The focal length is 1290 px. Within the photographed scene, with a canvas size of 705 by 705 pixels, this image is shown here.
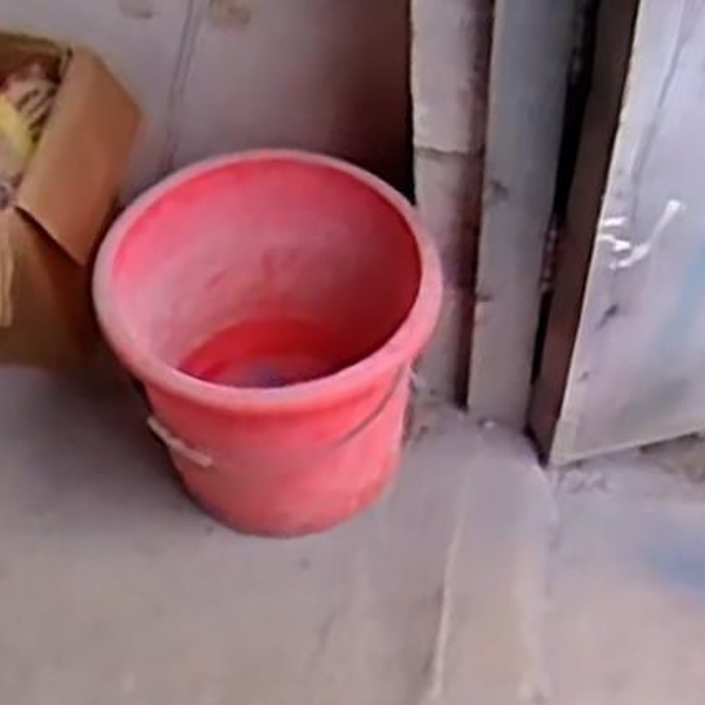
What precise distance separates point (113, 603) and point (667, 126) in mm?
882

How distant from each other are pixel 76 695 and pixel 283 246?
0.636 meters

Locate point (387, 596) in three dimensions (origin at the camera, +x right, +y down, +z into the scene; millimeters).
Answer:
(42, 299, 1564)

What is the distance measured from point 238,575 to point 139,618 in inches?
5.33

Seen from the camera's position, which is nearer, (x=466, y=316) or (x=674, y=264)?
(x=674, y=264)

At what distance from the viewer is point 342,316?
71.89 inches

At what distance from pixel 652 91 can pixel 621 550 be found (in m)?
0.654

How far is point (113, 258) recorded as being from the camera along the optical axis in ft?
5.046

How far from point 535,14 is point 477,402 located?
1.991 ft

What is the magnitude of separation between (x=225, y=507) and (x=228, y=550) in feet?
0.280

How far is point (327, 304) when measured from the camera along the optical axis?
1.816 m

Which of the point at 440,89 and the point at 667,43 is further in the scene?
the point at 440,89

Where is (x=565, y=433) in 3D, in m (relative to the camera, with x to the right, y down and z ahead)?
(0.284, 0.107, 1.715)

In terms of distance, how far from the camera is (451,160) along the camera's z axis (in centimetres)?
151.0

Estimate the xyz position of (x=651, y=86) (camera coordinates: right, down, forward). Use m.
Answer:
(0.289, -0.255, 1.275)

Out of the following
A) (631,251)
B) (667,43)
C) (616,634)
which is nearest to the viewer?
(667,43)

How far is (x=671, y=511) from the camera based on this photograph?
5.823ft

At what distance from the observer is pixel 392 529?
1678 mm

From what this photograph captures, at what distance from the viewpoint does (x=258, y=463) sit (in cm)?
149.0

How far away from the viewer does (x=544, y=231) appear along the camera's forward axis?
1.470 meters

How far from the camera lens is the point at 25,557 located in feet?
5.403

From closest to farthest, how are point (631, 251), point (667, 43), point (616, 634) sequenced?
1. point (667, 43)
2. point (631, 251)
3. point (616, 634)
